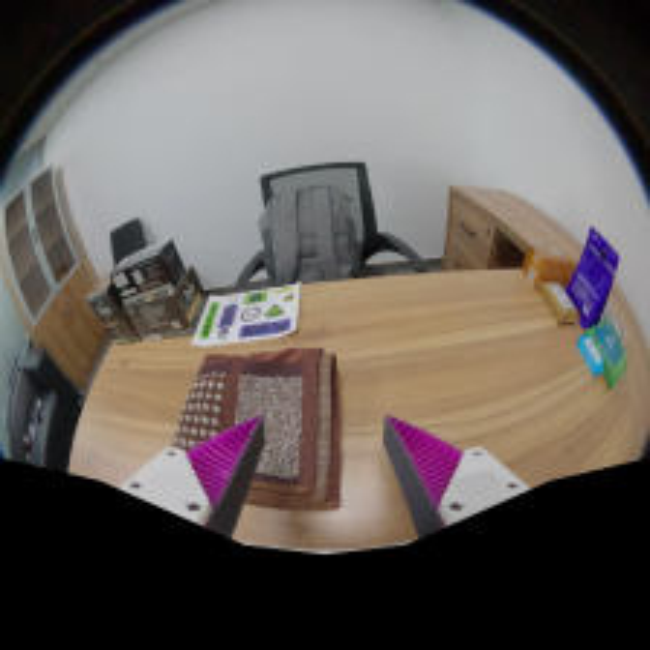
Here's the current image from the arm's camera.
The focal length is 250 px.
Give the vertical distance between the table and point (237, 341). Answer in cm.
0.0
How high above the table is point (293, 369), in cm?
5.1
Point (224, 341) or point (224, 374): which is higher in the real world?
point (224, 374)
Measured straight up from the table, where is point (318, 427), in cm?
3.3
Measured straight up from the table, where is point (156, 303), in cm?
8.2
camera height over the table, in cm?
27.6
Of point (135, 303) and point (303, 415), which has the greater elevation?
point (135, 303)
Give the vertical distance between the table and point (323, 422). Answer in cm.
3.3
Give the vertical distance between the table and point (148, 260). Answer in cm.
16.0
